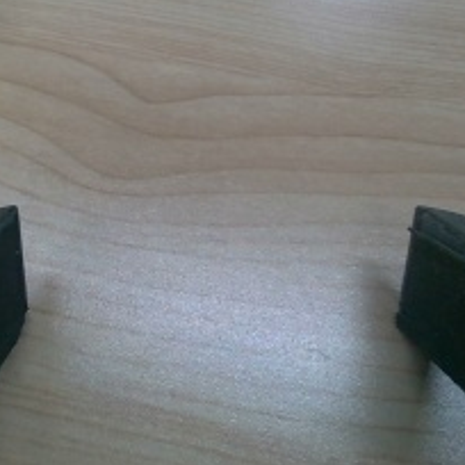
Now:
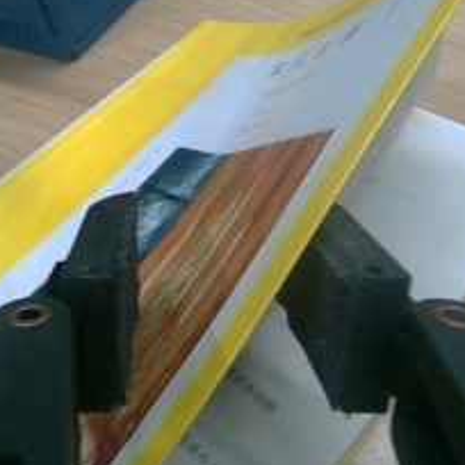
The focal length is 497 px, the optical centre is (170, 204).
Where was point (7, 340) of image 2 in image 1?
on the gripper
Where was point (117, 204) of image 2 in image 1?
on the gripper
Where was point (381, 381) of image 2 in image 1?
on the gripper
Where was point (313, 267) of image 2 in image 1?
on the gripper
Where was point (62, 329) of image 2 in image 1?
on the gripper
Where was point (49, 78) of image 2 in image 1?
out of view
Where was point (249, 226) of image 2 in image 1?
out of view
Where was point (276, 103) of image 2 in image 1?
out of view
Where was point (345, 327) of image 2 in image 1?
on the gripper
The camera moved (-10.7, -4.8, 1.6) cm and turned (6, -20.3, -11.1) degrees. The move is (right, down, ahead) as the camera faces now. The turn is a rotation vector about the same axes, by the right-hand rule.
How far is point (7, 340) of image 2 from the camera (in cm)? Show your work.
In image 1: it moves with the camera, so can't triangulate
Depth ≈ 6.3 cm
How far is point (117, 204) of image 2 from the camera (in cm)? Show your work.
In image 1: it moves with the camera, so can't triangulate
Depth ≈ 9.8 cm
